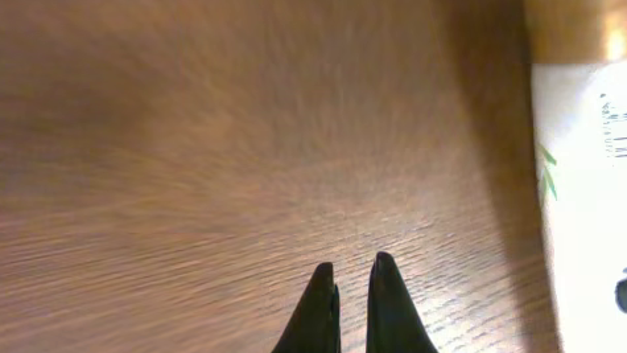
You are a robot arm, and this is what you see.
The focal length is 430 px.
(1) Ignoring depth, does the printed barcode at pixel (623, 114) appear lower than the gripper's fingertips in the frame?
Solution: no
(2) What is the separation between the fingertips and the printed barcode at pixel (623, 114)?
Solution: 12 centimeters
